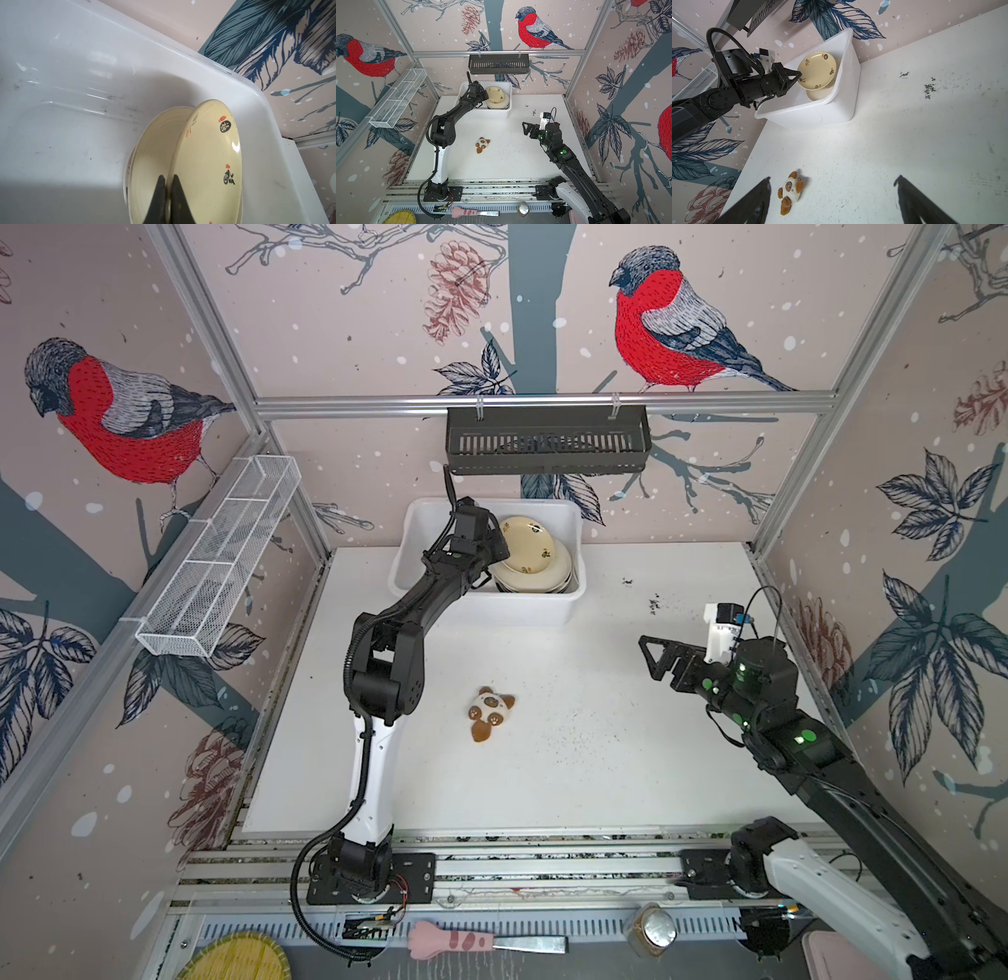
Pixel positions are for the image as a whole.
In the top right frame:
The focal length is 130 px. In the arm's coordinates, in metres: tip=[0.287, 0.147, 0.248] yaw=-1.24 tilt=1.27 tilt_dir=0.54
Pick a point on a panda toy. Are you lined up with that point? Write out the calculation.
Panda toy: pixel (790, 191)
Spot straight below the gripper: (901, 213)
Gap right in the image ≈ -0.277 m
Gap up in the image ≈ 0.061 m
Image right, in the arm's axes = (cos(yaw), sin(yaw)) = (cos(-1.24), sin(-1.24)) = (0.325, -0.946)
Image up, in the arm's axes = (-sin(yaw), cos(yaw)) = (0.946, 0.325)
Move = gap right × image right + gap up × image up = -0.277 × (0.325, -0.946) + 0.061 × (0.946, 0.325) = (-0.032, 0.282) m
New position = tip + move = (0.287, 0.147) + (-0.032, 0.282) = (0.255, 0.429) m
Length of the move = √((-0.032)² + 0.282²) = 0.284 m
Lined up (within 0.02 m)? 0.284 ≥ 0.02, so no
